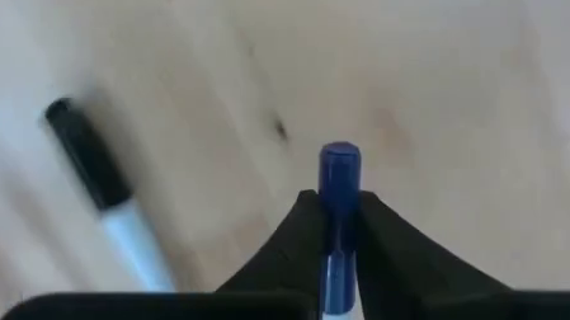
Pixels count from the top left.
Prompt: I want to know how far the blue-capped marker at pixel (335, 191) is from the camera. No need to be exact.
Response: around 10 cm

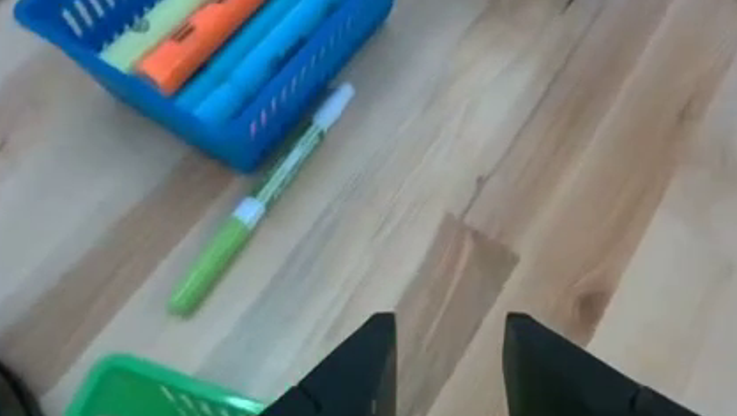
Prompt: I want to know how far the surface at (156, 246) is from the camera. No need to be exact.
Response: around 26 cm

